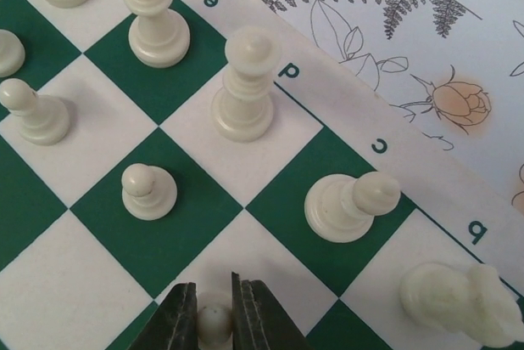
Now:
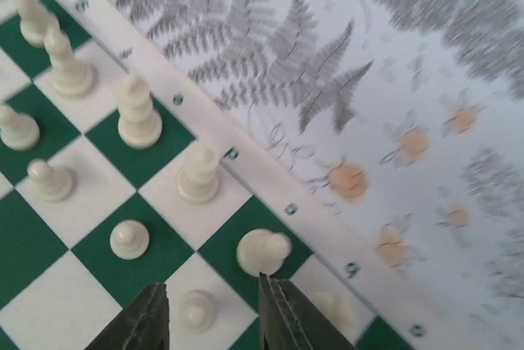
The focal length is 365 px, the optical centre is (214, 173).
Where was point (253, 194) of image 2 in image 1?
[324, 126]
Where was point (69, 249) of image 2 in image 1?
[68, 208]
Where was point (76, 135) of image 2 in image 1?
[74, 55]
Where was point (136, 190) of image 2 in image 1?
[158, 125]
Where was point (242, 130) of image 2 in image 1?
[304, 37]
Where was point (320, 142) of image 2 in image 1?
[418, 49]
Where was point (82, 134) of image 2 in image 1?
[82, 53]
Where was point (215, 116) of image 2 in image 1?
[265, 20]
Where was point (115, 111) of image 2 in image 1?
[125, 21]
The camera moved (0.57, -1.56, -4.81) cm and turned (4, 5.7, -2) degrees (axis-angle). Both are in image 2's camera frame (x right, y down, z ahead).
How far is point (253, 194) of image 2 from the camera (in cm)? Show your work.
In image 1: (324, 126)
Lens distortion: small
With the camera's turn undone = (324, 126) rotated by (-4, -5.7, 2) degrees = (286, 156)
Shift in y = 156 - 194 = -38 px
Pixels from centre = 156 - 173 = -17 px
Depth = (focal length × move down - pixels from centre × move ahead) / shift = (365 × (-1.56) - (-17) × (-4.81)) / (-38) = (-569.4 - 81.77) / (-38) = -651.17 / (-38) = 17.1 cm
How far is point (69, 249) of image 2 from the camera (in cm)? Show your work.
In image 1: (68, 208)
Lens distortion: small
With the camera's turn undone = (68, 208) rotated by (-4, -5.7, 2) degrees = (21, 230)
Shift in x = 21 - 69 = -48 px
Pixels from centre = 21 - 214 = -193 px
Depth = (focal length × move right - pixels from centre × move ahead) / shift = (365 × 0.57 - (-193) × (-4.81)) / (-48) = (208.05 - 928.33) / (-48) = -720.28 / (-48) = 15.0 cm
